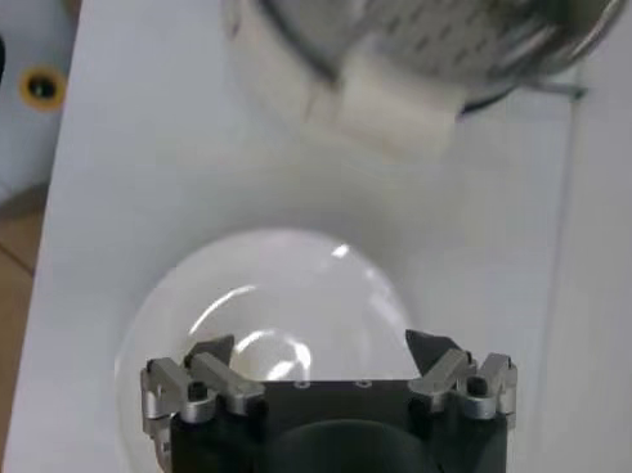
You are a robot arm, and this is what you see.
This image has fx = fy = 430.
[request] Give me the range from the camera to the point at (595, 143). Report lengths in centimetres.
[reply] Maybe 54.0 centimetres.
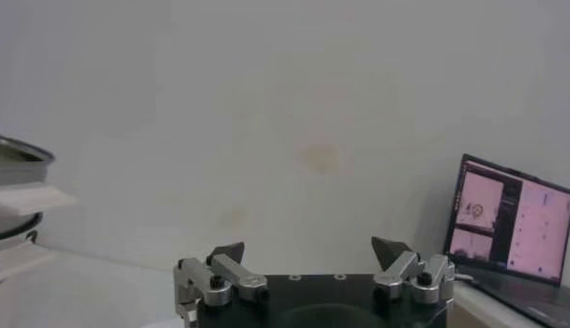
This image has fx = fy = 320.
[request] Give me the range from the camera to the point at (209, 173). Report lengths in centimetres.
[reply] Maybe 67.4 centimetres.
